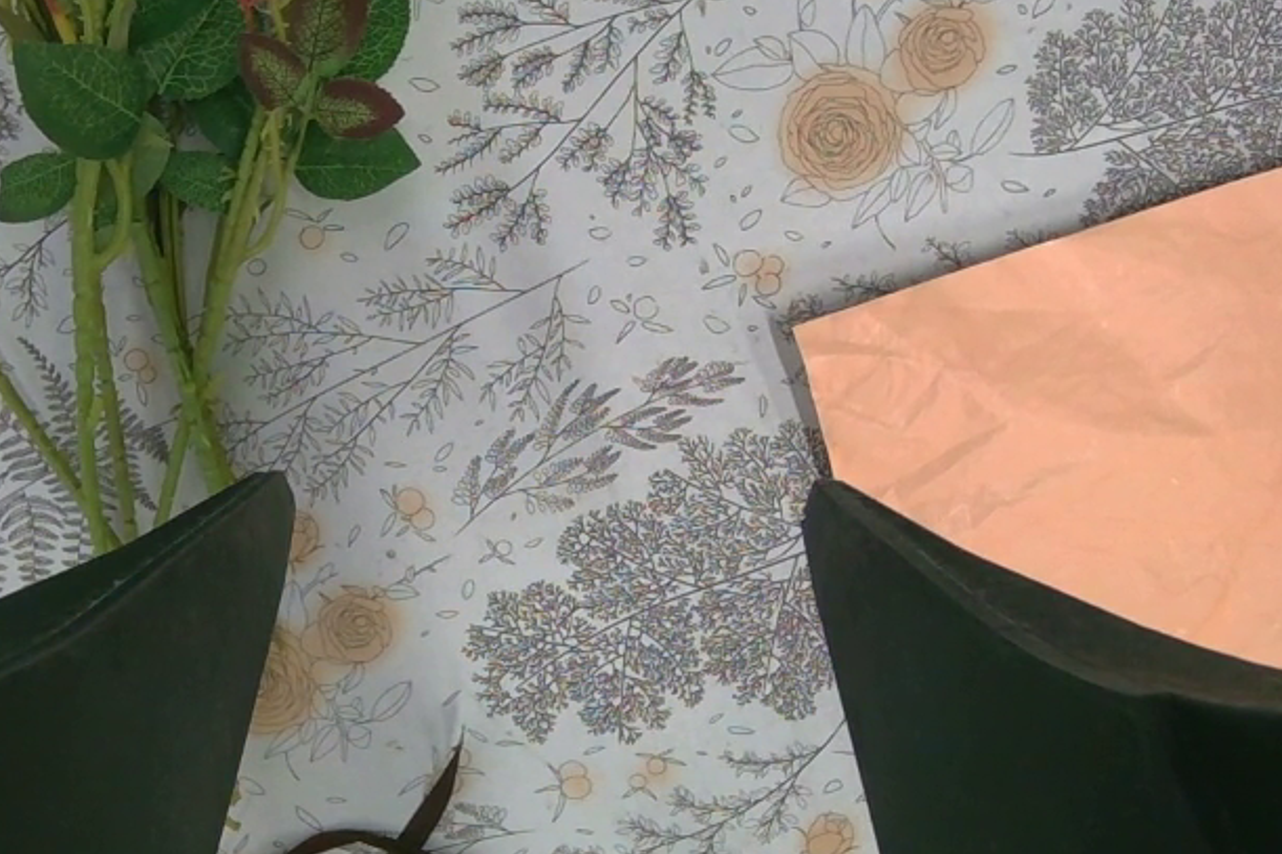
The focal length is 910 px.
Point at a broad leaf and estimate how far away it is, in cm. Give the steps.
Position in the image: (80, 82)
Edge pixels: (22, 100), (147, 100)
Span in pixels = 147 - 22 = 125 px
True span ≈ 3.3 cm
Distance from the camera = focal length × true span / span in pixels = 910 × 3.3 / 125 = 24.0 cm
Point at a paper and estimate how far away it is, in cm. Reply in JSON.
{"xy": [1144, 403], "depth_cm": 29.0}
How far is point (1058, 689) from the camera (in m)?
0.074
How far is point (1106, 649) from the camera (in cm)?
7.9
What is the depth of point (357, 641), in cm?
32.7
